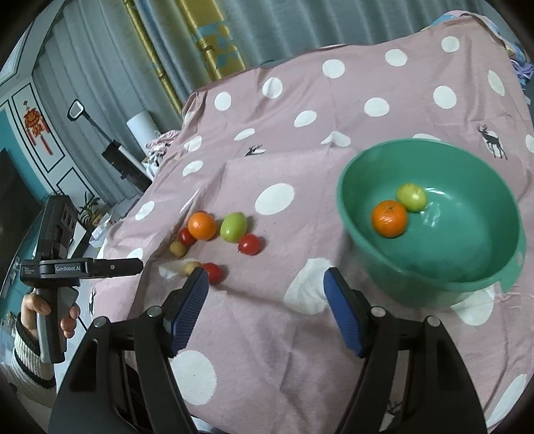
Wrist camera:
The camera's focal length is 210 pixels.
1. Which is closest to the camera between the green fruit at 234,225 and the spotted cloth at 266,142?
The green fruit
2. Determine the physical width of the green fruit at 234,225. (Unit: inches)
1.4 in
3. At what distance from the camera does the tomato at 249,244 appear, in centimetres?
25.9 cm
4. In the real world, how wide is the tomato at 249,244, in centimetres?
2.9 cm
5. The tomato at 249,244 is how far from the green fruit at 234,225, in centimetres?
4.2 cm
